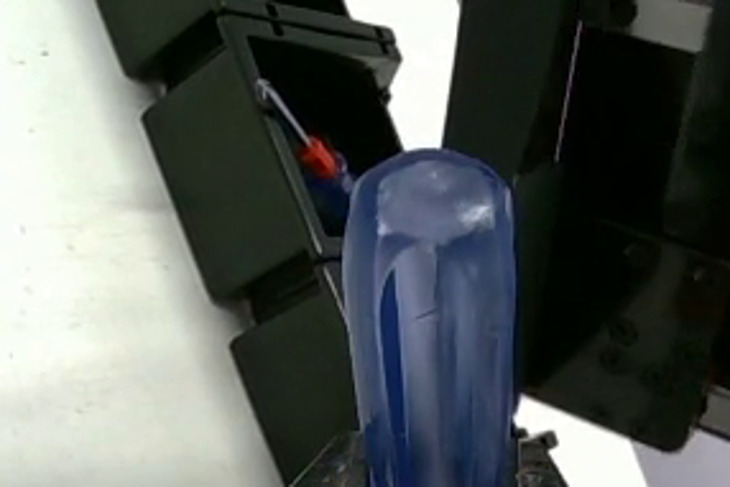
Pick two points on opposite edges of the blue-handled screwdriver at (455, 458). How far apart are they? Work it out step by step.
Actual size ≈ 1.8 cm
Edges: (366, 458), (509, 458)
Size in the image = 509 - 366 = 143 px
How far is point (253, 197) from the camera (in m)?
0.46
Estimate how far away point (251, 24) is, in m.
0.46
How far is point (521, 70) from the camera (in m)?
0.18
